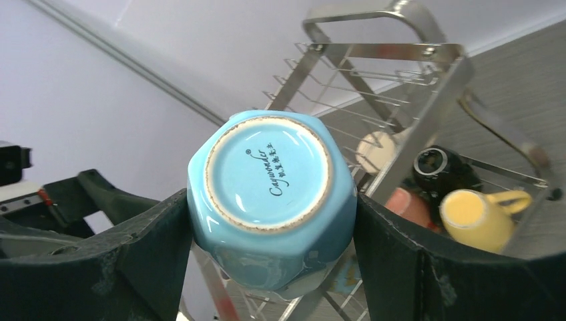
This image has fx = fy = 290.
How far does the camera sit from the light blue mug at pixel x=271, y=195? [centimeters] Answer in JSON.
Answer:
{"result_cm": 10.1}
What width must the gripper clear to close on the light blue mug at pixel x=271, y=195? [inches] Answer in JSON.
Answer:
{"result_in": 2.7}
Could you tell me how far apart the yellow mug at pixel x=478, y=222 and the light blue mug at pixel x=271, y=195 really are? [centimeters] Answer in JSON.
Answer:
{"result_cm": 38.5}
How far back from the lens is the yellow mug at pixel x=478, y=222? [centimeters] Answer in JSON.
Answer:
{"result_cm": 37.5}
